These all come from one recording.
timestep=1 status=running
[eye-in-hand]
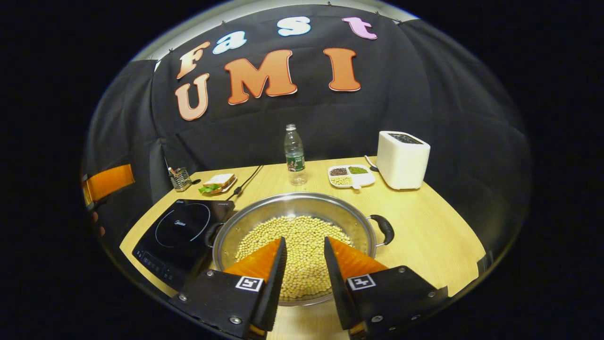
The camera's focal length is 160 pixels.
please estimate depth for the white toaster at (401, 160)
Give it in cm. about 35.1 cm
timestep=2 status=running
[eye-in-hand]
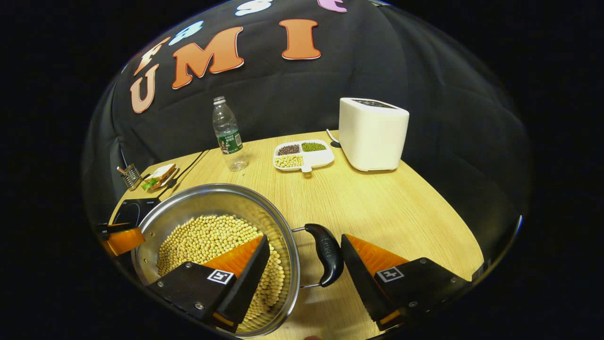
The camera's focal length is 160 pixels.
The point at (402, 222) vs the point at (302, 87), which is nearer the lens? the point at (402, 222)
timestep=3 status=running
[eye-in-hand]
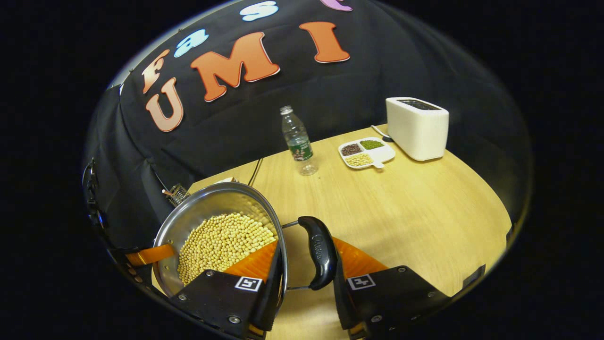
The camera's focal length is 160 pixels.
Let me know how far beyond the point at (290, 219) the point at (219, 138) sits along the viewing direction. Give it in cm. about 31.0 cm
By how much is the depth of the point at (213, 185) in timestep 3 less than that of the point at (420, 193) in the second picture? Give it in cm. 4.3 cm
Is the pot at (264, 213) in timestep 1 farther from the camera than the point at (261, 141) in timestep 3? no
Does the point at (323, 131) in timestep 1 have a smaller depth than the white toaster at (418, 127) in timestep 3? no
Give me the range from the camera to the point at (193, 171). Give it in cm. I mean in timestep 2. about 41.4 cm
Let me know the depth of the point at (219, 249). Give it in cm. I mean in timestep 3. about 17.3 cm
